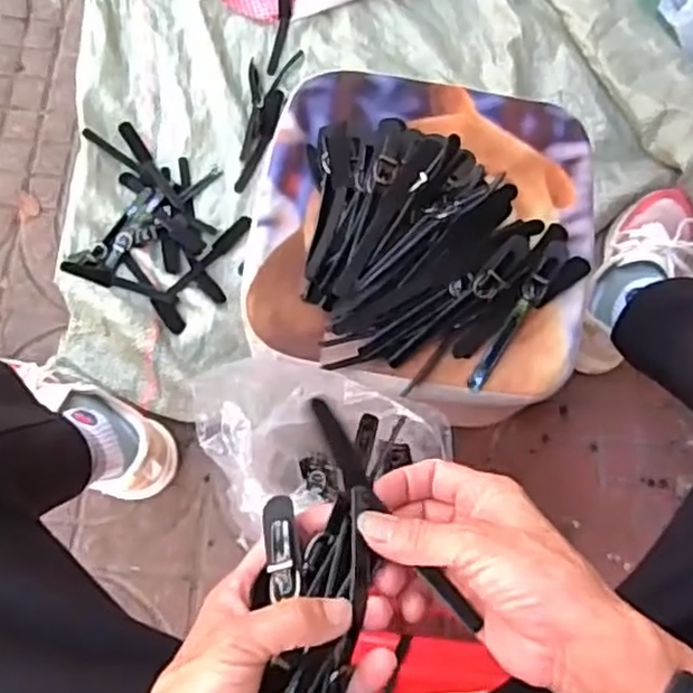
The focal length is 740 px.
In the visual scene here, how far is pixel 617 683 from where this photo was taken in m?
0.316

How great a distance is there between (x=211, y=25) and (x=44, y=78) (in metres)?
0.218

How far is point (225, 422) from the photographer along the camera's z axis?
603 mm

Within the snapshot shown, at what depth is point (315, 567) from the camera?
0.376m

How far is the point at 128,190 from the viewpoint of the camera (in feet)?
2.733

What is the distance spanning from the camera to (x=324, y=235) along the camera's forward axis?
0.553 meters

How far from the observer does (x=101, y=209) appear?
827 millimetres

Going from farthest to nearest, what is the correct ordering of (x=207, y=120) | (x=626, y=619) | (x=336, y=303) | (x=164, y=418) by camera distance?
(x=207, y=120) → (x=164, y=418) → (x=336, y=303) → (x=626, y=619)

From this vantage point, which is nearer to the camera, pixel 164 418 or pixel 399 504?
pixel 399 504

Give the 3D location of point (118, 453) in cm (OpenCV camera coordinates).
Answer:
(-20.5, 9.4, 67.2)

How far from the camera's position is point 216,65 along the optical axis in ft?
2.904

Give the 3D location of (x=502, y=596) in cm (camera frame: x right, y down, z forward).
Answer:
(6.7, 10.6, 33.2)

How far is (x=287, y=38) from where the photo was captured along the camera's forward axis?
905mm

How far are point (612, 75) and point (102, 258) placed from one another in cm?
64.6

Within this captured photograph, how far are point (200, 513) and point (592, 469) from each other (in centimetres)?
42.2

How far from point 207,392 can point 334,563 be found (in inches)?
10.70

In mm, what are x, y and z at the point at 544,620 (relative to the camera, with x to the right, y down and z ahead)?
(82, 113, 323)

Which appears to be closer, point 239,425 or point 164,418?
point 239,425

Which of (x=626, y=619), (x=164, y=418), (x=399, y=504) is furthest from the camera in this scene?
(x=164, y=418)

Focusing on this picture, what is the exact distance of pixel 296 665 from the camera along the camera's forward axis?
1.151 ft

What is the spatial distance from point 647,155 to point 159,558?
717 millimetres

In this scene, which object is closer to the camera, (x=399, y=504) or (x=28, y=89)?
(x=399, y=504)

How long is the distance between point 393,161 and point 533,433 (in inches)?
15.29
